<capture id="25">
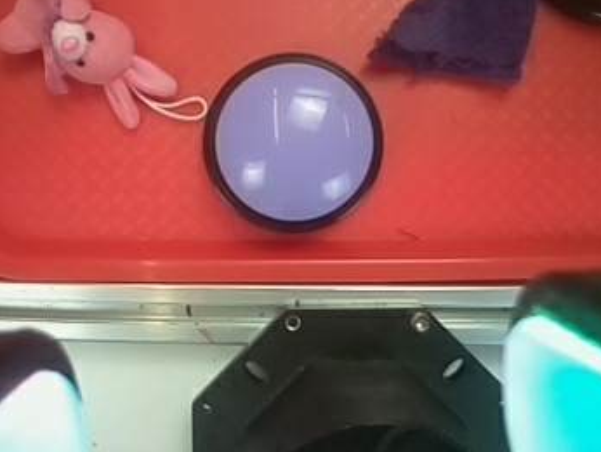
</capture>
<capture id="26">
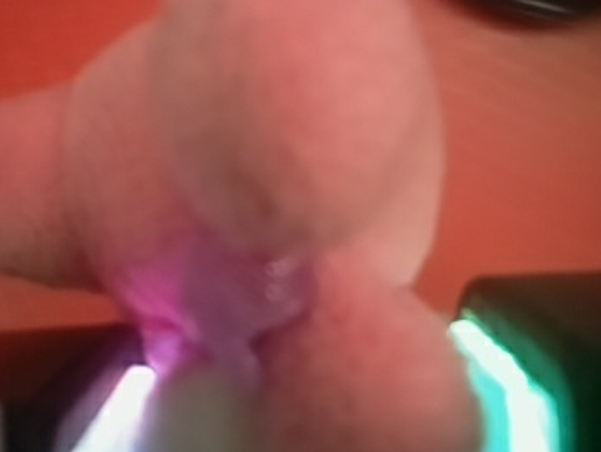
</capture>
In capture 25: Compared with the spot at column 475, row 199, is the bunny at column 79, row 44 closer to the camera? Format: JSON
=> {"value": true}
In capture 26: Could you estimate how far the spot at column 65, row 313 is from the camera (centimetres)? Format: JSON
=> {"value_cm": 14.4}
